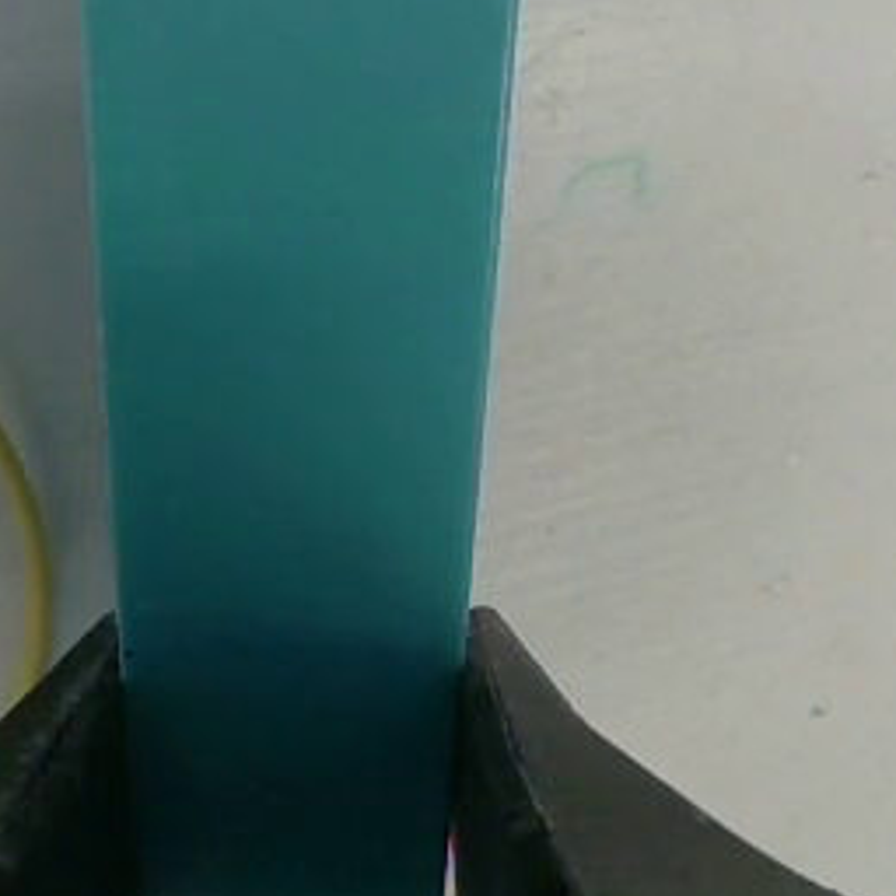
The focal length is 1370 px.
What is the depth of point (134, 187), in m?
0.103
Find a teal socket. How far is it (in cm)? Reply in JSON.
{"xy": [299, 71], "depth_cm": 10.0}
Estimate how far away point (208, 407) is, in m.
0.110
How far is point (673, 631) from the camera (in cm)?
22.6
